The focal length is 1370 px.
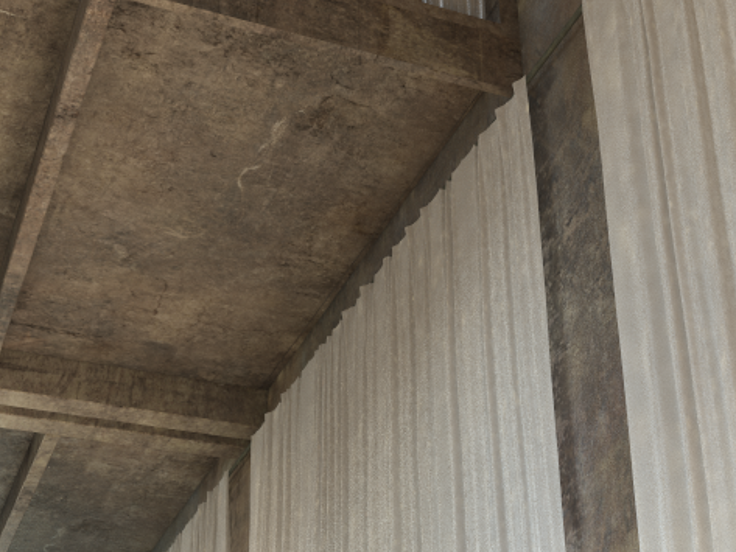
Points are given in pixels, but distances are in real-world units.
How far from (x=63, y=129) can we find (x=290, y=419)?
5092mm

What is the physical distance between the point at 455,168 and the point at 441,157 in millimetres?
447

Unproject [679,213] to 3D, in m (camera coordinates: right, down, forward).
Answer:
(1.96, -0.39, 8.55)

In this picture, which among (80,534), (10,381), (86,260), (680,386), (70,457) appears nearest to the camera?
(680,386)

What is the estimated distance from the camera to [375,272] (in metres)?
14.5

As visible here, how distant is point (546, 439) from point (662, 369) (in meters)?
1.53

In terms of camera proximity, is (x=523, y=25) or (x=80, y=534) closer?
(x=523, y=25)

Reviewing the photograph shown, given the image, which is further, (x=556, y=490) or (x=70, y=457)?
(x=70, y=457)

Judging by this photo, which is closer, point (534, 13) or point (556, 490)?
point (556, 490)

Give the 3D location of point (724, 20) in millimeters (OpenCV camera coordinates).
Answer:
(2221, -1587, 8494)

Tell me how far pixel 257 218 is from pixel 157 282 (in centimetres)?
176

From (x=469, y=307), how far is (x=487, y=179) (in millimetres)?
1113

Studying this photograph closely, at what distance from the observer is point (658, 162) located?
886cm

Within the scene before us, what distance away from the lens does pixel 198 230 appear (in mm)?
14526

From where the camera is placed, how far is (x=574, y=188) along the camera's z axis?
10391mm

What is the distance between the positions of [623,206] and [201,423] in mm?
9243

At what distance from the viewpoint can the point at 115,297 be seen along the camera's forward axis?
51.6ft

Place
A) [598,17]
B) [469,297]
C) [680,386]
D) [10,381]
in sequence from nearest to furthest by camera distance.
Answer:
1. [680,386]
2. [598,17]
3. [469,297]
4. [10,381]

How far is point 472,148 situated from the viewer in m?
12.1

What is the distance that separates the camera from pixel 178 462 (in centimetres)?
1976

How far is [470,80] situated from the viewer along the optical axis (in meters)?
11.5

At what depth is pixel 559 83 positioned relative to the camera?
11.0 metres

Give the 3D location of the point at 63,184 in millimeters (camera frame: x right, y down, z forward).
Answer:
(-3014, -901, 13794)
